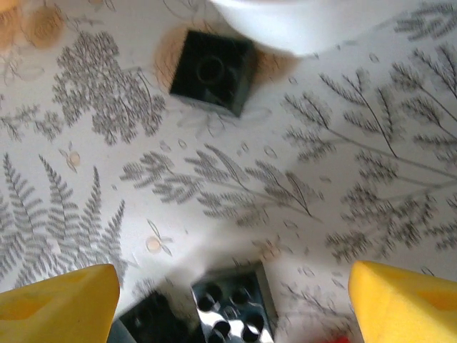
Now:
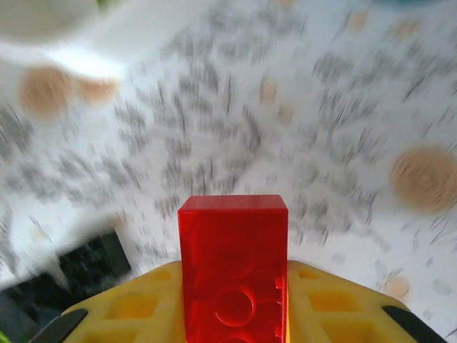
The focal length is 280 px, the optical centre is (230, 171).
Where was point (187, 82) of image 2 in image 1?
[406, 74]
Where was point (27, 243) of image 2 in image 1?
[140, 251]
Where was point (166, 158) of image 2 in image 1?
[354, 178]
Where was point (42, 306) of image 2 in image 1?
out of view
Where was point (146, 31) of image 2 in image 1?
out of view
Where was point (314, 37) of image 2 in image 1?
out of view
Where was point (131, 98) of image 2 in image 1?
[313, 86]
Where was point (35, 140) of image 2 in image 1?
[167, 122]
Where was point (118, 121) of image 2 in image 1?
[287, 112]
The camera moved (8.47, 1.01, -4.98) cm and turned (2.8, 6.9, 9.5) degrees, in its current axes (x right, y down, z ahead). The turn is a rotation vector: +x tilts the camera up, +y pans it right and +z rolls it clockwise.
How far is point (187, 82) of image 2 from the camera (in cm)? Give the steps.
Match in image 1: (406, 74)
Lens distortion: small
Without the rotation = (406, 74) rotated by (-2.8, -6.9, -9.5) degrees = (344, 72)
Shift in x = 344 − 187 = 157 px
Pixels from centre = 344 − 230 = 114 px
Depth = (focal length × move right − pixels from centre × move ahead) / shift = (280 × 8.47 − 114 × (-4.98)) / 157 = (2371.6 − (-567.72)) / 157 = 2939.32 / 157 = 18.7 cm
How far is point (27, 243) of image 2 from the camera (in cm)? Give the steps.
Match in image 1: (140, 251)
Lens distortion: small
Without the rotation = (140, 251) rotated by (-2.8, -6.9, -9.5) degrees = (116, 288)
Shift in x = 116 − 27 = 89 px
Pixels from centre = 116 − 230 = -114 px
Depth = (focal length × move right − pixels from centre × move ahead) / shift = (280 × 8.47 − (-114) × (-4.98)) / 89 = (2371.6 − 567.72) / 89 = 1803.88 / 89 = 20.3 cm
